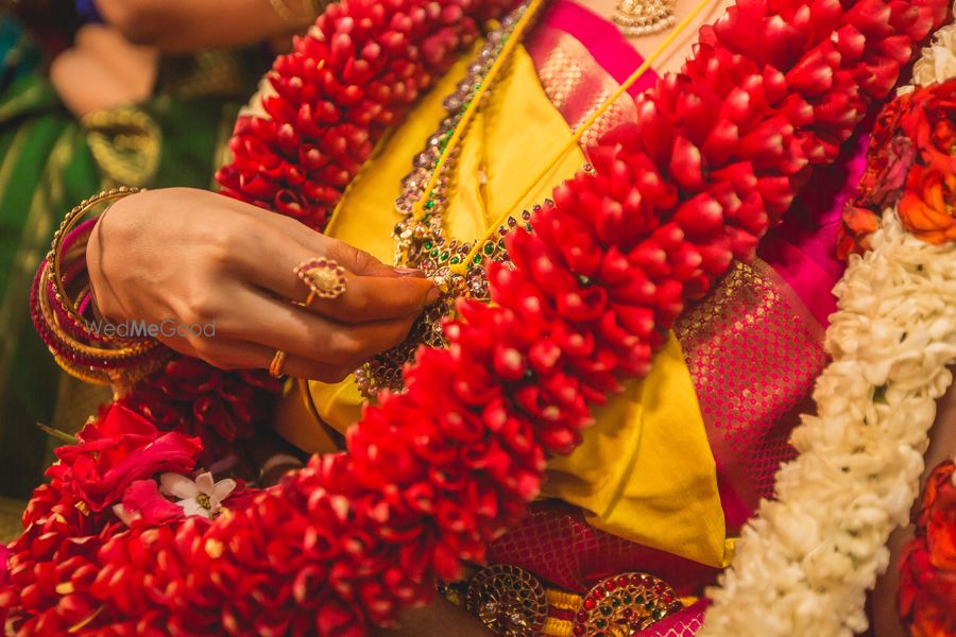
In terms of depth, which comes first from the camera: the stack of gold bangle or pixel column 924, row 153? Return JSON.
Answer: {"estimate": "pixel column 924, row 153"}
How far is pixel column 730, row 426 from me, looking through this camera? (in centimeters) Round it. Return JSON.
Answer: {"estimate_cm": 44}
Work out which of the pink flower at column 120, row 457 and pixel column 945, row 505 is closer to the camera. Return JSON.
Answer: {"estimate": "pixel column 945, row 505"}
distance from camera to pixel column 337, row 359? (in centimeters) Round it. Return JSON.
Answer: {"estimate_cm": 45}
If you stretched a string from the stack of gold bangle at column 71, row 320 straight to the pink flower at column 120, row 457, how long would it be? (in centimeters) Round it. Return JSON.
Answer: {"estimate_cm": 7}
How far do you reckon pixel column 945, row 505 is from pixel column 924, row 153? (in centimeters) Round it. Return JSON.
Answer: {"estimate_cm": 12}
